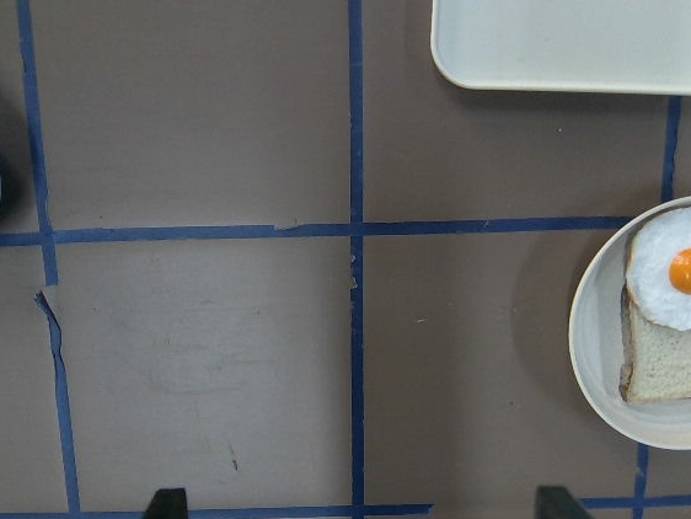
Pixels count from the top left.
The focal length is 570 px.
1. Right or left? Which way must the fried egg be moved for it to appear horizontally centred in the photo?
left
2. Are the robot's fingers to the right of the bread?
nope
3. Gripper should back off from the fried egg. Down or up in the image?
down
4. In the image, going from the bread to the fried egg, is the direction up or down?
up
